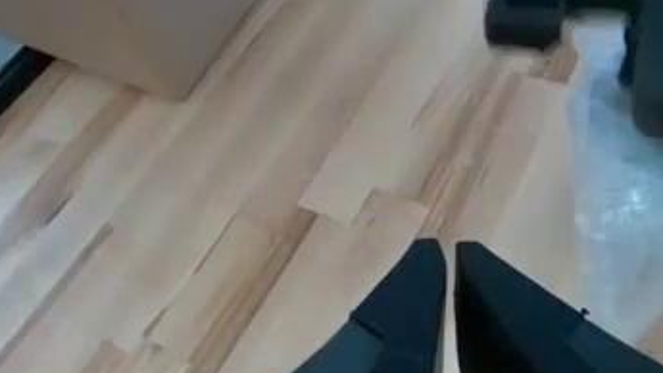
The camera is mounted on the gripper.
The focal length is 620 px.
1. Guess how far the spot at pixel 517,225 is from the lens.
About 37.4 cm from the camera.
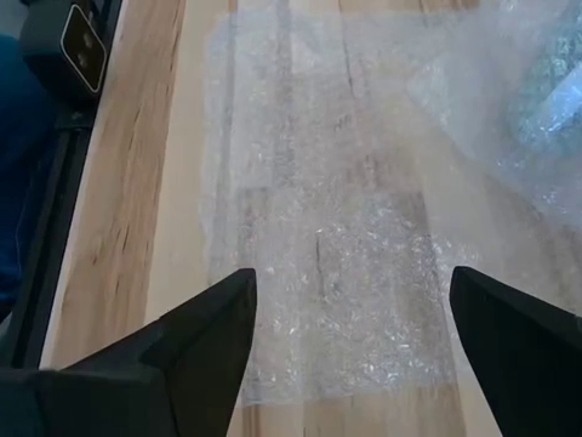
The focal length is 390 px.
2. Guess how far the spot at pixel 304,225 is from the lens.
About 25.5 cm from the camera.
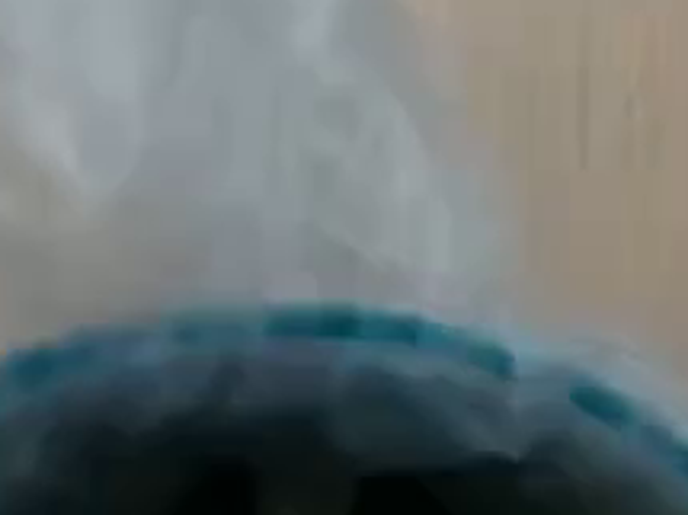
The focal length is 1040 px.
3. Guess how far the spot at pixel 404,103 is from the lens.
About 14.6 cm from the camera.
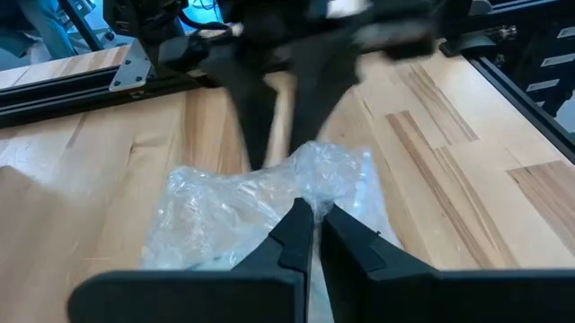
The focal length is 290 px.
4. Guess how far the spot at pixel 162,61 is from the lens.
About 20.4 cm from the camera.
